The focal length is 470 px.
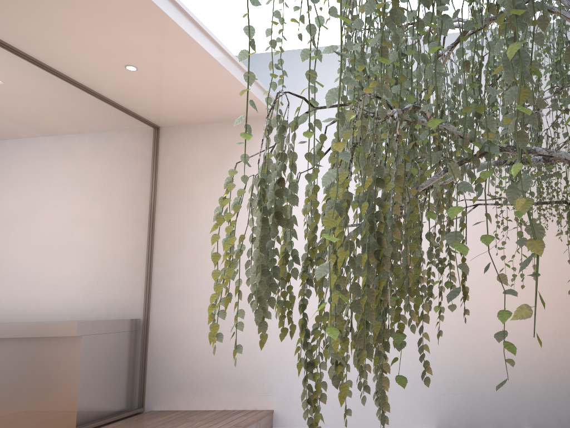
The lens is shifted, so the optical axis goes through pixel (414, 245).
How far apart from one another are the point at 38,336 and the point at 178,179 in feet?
5.42

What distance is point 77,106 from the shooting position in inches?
132

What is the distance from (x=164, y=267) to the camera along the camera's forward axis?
13.2 feet

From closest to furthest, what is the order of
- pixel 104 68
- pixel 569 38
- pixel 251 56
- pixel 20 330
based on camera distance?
pixel 20 330, pixel 104 68, pixel 569 38, pixel 251 56

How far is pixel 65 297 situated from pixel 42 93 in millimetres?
1364

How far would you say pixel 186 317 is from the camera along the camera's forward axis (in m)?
3.96

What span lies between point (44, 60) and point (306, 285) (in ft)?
10.6

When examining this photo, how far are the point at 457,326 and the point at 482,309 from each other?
0.23 meters

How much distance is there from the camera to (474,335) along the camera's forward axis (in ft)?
11.9

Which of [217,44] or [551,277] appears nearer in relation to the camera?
[217,44]

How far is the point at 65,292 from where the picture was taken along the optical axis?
10.5 feet

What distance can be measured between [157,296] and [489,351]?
2846 millimetres

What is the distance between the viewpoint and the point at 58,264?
316 centimetres

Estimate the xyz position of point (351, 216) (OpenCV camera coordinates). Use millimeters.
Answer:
(-545, -241, 3874)

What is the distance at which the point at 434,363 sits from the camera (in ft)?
12.0

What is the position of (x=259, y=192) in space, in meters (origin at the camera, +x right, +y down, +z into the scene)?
(-0.30, -0.10, 0.89)

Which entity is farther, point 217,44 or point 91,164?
point 91,164

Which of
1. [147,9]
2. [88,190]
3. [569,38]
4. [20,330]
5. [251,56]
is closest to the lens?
[147,9]

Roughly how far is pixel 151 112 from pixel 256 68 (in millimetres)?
942

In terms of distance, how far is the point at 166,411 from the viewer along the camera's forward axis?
386 cm

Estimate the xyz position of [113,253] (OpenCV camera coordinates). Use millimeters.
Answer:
(-2356, 59, 3635)

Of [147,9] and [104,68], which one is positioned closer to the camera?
[147,9]

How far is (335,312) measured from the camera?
791 millimetres
